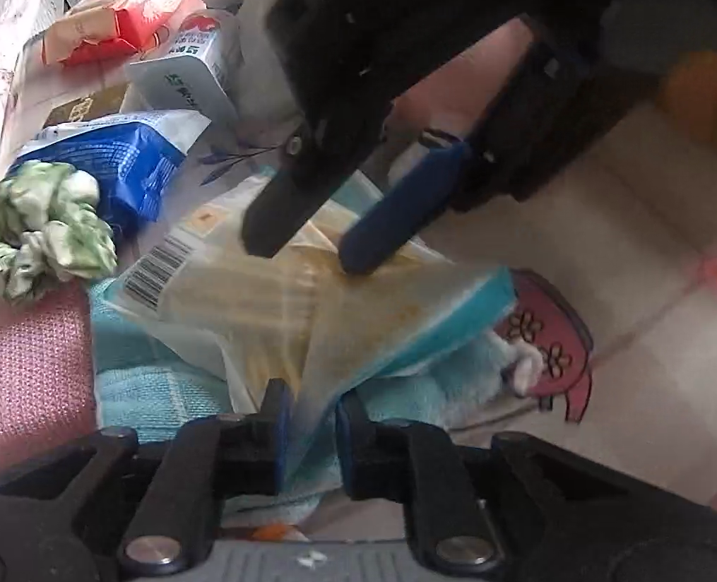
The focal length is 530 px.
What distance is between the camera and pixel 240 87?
29.4 cm

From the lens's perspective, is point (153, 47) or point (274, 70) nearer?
point (274, 70)

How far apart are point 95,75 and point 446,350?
1.419ft

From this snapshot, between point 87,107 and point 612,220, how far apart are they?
338 mm

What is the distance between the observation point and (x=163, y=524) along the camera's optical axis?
64 mm

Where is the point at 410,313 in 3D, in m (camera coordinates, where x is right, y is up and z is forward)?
(0.015, -0.007, 0.155)

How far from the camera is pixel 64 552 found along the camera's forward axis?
54 mm

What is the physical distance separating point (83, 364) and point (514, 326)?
0.558 ft

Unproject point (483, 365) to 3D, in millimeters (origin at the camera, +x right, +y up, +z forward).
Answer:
(41, -25, 170)

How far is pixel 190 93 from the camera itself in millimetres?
292

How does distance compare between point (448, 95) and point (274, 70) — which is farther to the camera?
point (274, 70)

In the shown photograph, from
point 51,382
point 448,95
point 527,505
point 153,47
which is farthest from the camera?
point 153,47

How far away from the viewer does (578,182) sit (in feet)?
0.761

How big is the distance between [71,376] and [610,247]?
22.9cm

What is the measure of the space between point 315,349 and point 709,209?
195mm

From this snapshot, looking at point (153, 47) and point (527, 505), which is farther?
point (153, 47)

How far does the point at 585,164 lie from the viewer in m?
0.238

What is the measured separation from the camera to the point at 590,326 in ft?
0.626

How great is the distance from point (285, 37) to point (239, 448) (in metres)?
0.081

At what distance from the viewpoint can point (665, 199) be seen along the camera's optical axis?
0.215 metres

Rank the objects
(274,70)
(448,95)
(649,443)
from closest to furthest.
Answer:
1. (649,443)
2. (448,95)
3. (274,70)

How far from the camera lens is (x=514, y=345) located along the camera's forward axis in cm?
18.6

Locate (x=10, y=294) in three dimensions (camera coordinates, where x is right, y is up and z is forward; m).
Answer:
(-0.152, -0.003, 0.195)
